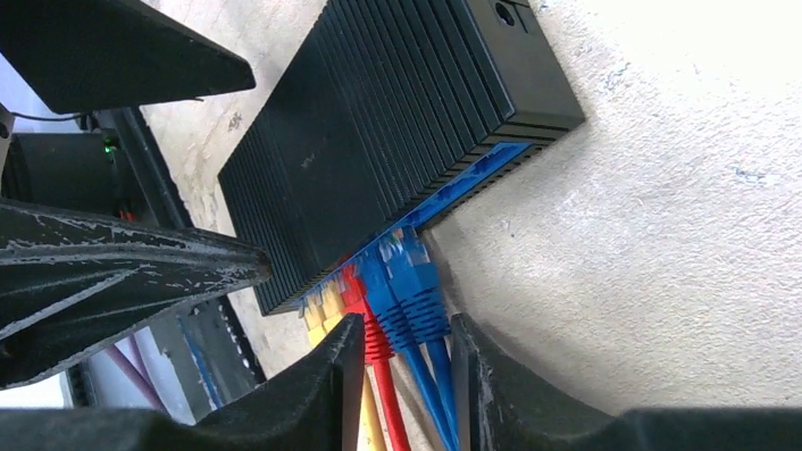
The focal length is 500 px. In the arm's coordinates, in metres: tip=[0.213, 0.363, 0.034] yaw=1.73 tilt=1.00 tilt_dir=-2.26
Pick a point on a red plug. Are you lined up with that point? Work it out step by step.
Red plug: at (377, 351)
Spot straight below the gripper: (433, 349)
Error right in the image ≈ -0.021 m
Error up in the image ≈ -0.004 m
Image right, in the arm's axes = (cos(yaw), sin(yaw)) = (cos(1.73), sin(1.73)) = (-0.159, 0.987)
Image up, in the arm's axes = (-sin(yaw), cos(yaw)) = (-0.987, -0.159)
Move = error right * image right + error up * image up = -0.021 * (-0.159, 0.987) + (-0.004) * (-0.987, -0.159) = (0.007, -0.020) m
New position = tip + move = (0.213, 0.363) + (0.007, -0.020) = (0.220, 0.343) m
Length of the move = sqrt(0.007^2 + (-0.020)^2) = 0.021 m
Lined up (within 0.02 m)? 0.021 >= 0.02, so no
